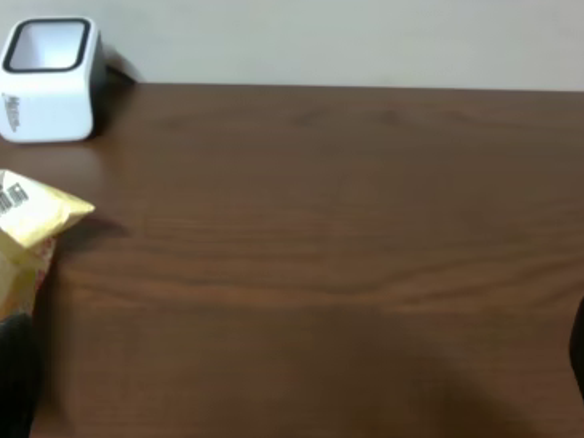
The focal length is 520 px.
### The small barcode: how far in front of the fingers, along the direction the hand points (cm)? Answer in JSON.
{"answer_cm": 20.7}

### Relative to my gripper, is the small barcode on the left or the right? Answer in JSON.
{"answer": "left"}

